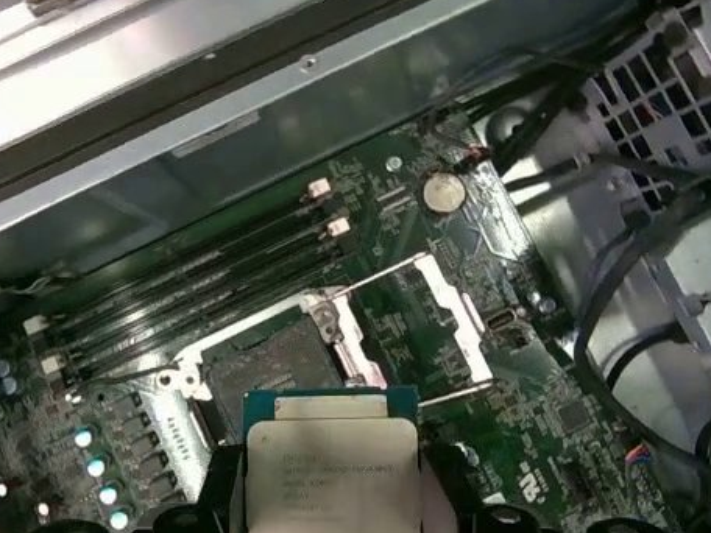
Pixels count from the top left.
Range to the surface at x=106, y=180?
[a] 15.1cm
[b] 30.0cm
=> a
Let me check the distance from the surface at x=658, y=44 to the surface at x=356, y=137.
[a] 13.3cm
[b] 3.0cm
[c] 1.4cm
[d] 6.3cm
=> a
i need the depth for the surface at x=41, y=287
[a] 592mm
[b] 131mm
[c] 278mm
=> c
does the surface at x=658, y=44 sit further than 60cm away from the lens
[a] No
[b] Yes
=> a
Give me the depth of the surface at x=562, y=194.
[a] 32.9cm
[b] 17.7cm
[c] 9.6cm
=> a
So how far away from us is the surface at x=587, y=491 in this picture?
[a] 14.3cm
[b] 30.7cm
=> b
